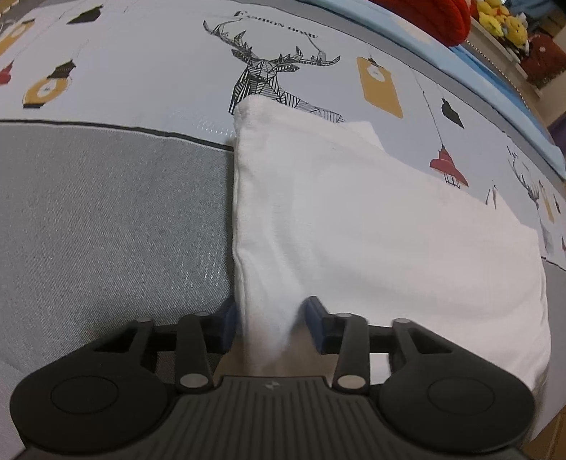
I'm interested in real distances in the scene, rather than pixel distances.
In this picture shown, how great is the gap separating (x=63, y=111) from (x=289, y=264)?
0.797 ft

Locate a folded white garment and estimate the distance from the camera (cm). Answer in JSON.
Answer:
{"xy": [353, 221], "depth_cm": 19.0}

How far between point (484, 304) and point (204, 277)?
264 millimetres

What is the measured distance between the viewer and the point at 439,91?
39.1 cm

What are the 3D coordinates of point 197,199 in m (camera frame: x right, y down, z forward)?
(-0.058, -0.021, 0.177)

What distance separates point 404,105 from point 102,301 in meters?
0.394

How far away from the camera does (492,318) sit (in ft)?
0.683

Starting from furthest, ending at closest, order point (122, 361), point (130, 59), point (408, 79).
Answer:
point (408, 79)
point (130, 59)
point (122, 361)

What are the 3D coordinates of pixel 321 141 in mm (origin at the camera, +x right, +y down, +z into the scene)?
(30, -69, 200)

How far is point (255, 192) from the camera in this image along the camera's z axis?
0.558ft

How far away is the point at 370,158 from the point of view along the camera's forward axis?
0.213 m

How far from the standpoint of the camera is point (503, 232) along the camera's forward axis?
0.263 metres

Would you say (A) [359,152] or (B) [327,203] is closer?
(B) [327,203]

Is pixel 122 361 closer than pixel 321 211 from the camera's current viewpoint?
Yes

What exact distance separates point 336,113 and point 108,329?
0.273 metres

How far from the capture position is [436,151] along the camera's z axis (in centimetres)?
29.6

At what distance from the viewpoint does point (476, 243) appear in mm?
233

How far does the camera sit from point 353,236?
0.607 ft
